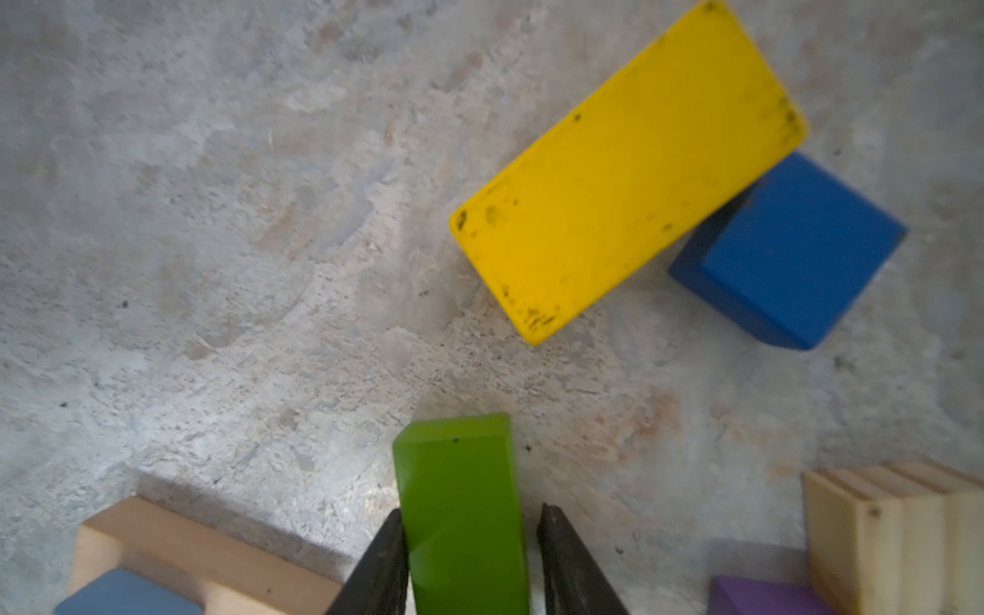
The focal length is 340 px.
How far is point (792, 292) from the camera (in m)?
0.072
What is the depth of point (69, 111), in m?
0.103
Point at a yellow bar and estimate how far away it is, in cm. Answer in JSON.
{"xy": [692, 122], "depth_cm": 6.0}
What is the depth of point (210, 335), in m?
0.104
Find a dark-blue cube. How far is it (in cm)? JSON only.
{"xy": [780, 259], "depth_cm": 7.1}
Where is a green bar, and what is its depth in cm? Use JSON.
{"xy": [452, 457], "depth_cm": 8.3}
